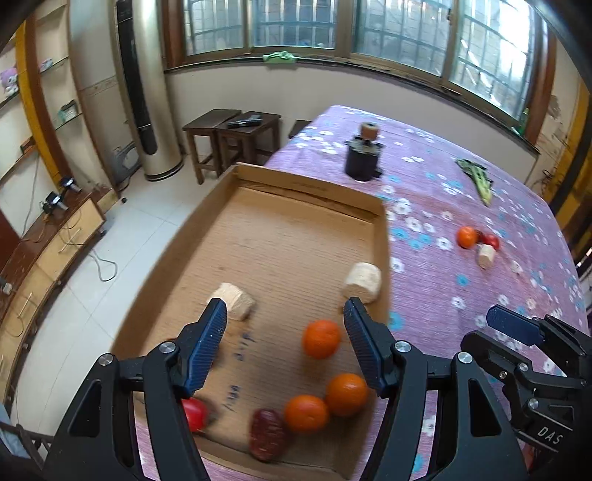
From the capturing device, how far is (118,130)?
136.9cm

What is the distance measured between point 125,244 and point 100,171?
724 mm

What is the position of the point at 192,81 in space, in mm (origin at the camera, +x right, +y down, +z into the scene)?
(-695, -1223, 1309)

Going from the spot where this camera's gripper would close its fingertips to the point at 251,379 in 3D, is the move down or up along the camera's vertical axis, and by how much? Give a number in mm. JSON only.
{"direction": "down", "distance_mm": 77}

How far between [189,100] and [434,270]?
1.921 meters

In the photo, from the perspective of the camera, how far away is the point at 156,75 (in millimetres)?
1109

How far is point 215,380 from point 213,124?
55.31 inches

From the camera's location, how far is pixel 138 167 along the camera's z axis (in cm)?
175.9

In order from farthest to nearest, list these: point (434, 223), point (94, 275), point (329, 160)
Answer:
1. point (94, 275)
2. point (329, 160)
3. point (434, 223)

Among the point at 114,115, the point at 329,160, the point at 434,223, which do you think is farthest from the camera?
the point at 114,115

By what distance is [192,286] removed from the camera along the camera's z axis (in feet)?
0.692

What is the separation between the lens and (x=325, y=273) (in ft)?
0.766

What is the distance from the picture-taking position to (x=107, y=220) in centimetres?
135.2

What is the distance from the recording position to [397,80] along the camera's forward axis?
2.907ft

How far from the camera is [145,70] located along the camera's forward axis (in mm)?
998

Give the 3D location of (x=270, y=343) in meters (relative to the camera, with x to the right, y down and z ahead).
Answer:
(-0.012, 0.086, 0.183)

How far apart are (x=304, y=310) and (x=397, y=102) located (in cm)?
129.1

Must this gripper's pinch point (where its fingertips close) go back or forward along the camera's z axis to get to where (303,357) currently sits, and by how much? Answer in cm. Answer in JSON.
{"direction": "forward", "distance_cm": 4.7}

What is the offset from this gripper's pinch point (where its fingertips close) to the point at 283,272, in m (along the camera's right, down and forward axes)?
(-0.001, -0.004, 0.100)

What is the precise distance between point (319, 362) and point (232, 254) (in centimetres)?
13.9

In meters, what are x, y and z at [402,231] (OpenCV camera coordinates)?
(0.161, -0.015, 0.284)

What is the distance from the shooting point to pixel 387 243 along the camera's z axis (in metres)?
0.227

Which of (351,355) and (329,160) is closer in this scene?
(351,355)

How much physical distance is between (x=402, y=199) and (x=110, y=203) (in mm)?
1978

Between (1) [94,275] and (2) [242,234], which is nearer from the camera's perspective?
(2) [242,234]

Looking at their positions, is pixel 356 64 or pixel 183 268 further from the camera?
pixel 356 64

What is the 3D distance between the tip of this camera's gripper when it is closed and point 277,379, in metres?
0.084
